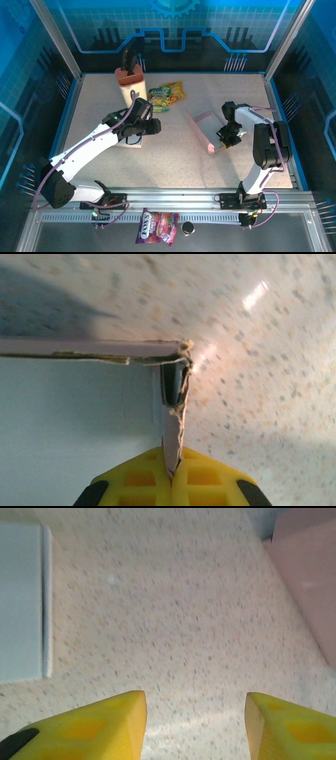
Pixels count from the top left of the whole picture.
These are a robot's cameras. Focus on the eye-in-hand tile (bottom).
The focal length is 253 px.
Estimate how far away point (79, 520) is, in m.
0.249
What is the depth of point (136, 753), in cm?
8.1
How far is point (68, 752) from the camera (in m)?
0.058
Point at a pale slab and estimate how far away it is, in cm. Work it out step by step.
Location: (14, 600)
Opposite edges: (18, 522), (18, 681)
Span in pixels = 681 − 522 = 159 px
True span ≈ 13.0 cm
Distance = focal length × true span / span in pixels = 253 × 13.0 / 159 = 20.7 cm
